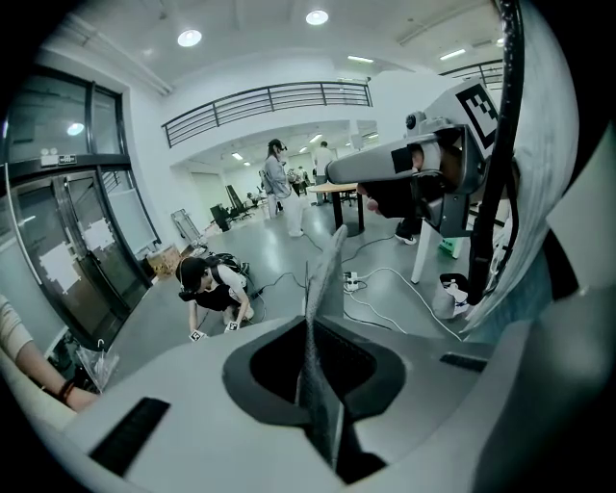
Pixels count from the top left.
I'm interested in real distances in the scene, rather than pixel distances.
distance between the point at 325,113 and the point at 370,236: 389 cm.
farther item, the point at 394,235 vs the point at 325,113: The point at 325,113.
camera depth of the point at 370,236: 214 cm.
